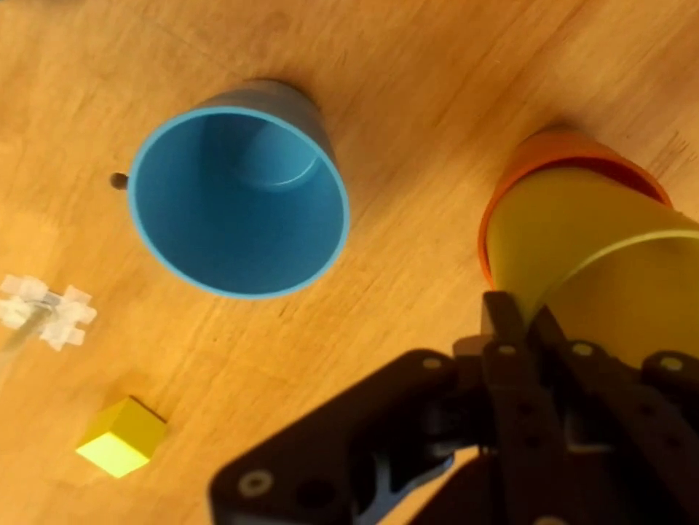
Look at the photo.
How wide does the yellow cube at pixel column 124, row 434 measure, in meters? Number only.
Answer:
0.042
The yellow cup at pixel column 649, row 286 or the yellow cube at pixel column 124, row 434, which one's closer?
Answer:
yellow cup
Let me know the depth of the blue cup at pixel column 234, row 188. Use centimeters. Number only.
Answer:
26.5
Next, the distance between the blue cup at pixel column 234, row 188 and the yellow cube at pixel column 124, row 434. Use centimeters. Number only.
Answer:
18.2
